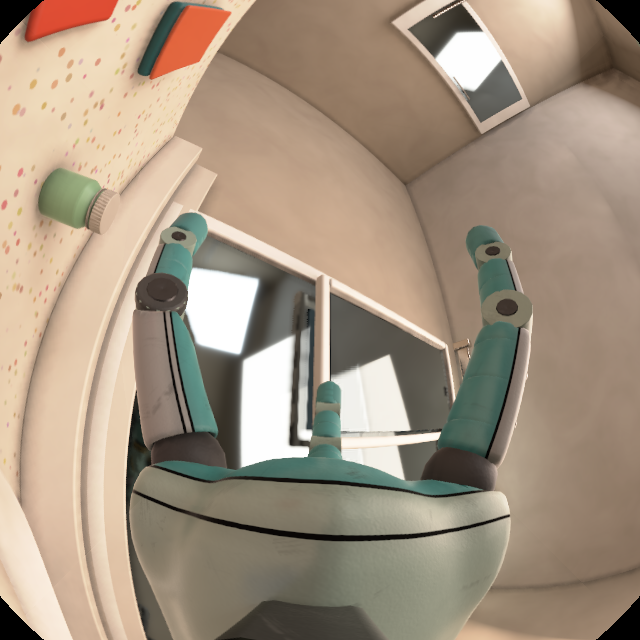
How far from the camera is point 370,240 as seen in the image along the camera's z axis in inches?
47.15

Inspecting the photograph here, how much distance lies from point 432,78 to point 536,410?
2.47m

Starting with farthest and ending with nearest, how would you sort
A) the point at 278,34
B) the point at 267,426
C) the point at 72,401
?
the point at 278,34
the point at 267,426
the point at 72,401

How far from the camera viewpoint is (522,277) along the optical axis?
1211 mm

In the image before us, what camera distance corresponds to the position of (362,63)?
1.23 metres

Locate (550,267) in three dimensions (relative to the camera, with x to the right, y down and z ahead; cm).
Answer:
(138.2, -31.5, 106.2)

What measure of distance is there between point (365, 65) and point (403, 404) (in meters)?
2.30

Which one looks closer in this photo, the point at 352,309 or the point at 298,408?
the point at 298,408

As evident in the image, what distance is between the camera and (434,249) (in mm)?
1834

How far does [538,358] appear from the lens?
3.362ft

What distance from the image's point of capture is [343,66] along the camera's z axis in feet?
4.17

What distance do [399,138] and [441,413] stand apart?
2.25 meters

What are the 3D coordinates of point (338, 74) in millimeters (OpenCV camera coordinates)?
(146, -1931, 1338)

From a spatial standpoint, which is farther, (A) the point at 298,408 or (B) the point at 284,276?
(B) the point at 284,276

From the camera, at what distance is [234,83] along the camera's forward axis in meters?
1.00

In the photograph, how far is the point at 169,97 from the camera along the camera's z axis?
0.972 ft

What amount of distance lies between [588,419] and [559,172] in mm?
1631

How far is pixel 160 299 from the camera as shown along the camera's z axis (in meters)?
0.07

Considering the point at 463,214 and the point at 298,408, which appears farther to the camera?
the point at 463,214

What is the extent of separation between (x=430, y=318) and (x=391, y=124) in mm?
1751

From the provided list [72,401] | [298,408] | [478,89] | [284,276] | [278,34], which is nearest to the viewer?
[72,401]

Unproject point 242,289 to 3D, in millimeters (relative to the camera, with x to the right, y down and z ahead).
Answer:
(-187, -74, 593)

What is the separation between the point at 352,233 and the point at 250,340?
759mm
